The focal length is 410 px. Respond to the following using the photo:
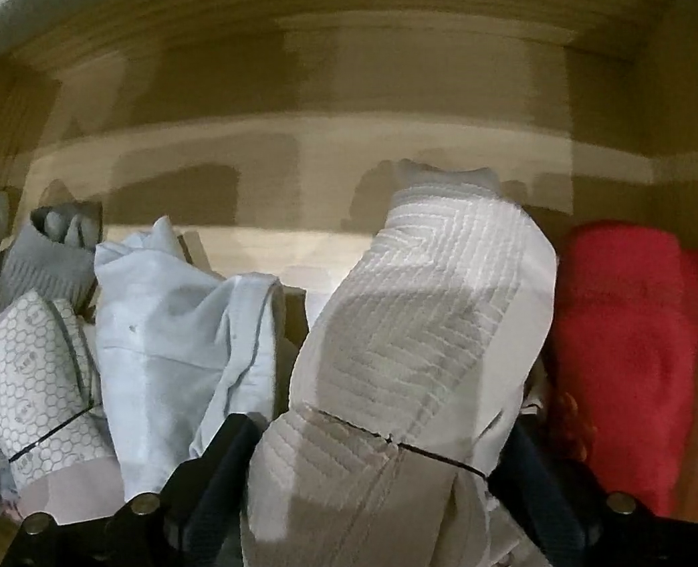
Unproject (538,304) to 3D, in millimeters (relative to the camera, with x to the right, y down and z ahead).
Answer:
(53, 5, 107)

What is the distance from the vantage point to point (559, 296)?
0.380ft

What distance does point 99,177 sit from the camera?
19.8cm

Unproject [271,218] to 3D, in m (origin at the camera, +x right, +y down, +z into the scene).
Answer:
(-0.033, -0.028, 0.172)

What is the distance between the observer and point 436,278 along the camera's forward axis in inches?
4.31

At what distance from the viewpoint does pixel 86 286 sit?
0.546ft

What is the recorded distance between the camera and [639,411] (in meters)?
0.091

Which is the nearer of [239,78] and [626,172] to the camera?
[626,172]

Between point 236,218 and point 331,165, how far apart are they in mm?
47

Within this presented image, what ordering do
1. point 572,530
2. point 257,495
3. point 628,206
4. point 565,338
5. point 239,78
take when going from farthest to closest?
point 239,78 > point 628,206 > point 565,338 > point 257,495 > point 572,530

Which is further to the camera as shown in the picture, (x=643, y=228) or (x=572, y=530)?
(x=643, y=228)

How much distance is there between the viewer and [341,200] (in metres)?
0.168

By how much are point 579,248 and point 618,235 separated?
0.014 meters

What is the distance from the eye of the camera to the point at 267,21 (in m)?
0.192

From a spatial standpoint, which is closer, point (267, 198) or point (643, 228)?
point (643, 228)

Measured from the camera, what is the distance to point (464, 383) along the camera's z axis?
9.3 cm

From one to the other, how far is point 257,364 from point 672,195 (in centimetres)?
18.0

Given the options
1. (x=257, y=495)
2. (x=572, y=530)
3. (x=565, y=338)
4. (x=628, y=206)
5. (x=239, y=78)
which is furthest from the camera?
(x=239, y=78)

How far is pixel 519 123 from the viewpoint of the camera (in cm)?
16.2

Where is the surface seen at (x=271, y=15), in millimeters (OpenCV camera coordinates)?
(-45, -147, 187)

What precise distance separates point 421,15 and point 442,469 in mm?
203

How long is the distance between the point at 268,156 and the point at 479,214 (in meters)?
0.104
